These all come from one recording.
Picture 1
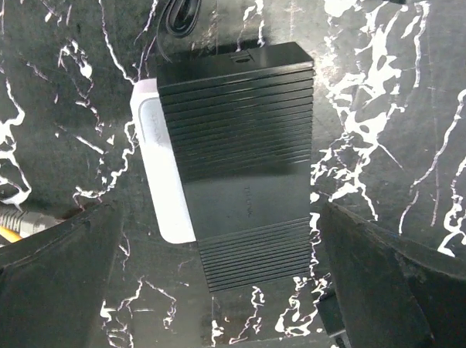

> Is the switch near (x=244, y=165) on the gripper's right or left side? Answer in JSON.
{"result": "right"}
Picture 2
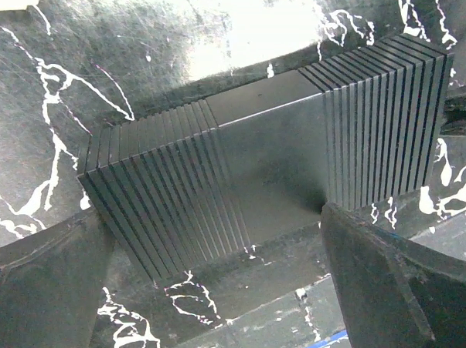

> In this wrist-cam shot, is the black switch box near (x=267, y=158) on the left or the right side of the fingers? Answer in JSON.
{"result": "right"}
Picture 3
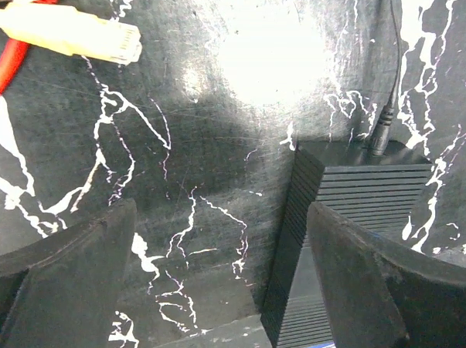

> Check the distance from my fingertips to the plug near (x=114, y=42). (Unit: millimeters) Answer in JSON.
{"result_mm": 79}
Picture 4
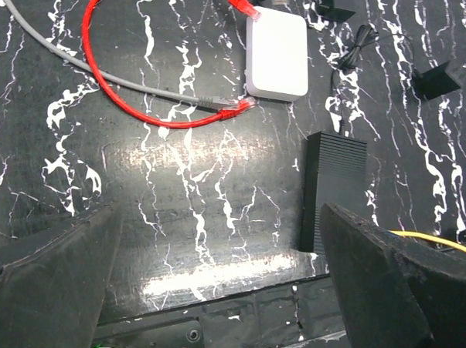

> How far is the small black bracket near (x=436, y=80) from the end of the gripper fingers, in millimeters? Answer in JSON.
{"result_mm": 442}
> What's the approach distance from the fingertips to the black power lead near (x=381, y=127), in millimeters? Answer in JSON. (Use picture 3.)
{"result_mm": 42}
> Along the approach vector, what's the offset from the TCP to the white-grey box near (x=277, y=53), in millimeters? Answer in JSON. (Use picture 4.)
{"result_mm": 270}
